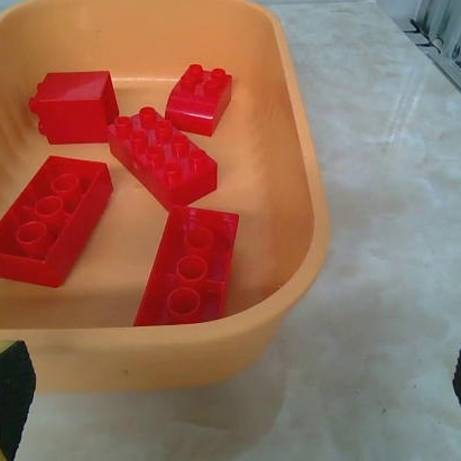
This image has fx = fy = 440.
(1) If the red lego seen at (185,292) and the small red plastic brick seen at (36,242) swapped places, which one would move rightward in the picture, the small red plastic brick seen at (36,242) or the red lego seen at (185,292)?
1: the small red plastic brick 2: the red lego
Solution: 1
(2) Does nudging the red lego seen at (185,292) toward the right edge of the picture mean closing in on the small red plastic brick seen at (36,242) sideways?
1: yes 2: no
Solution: 2
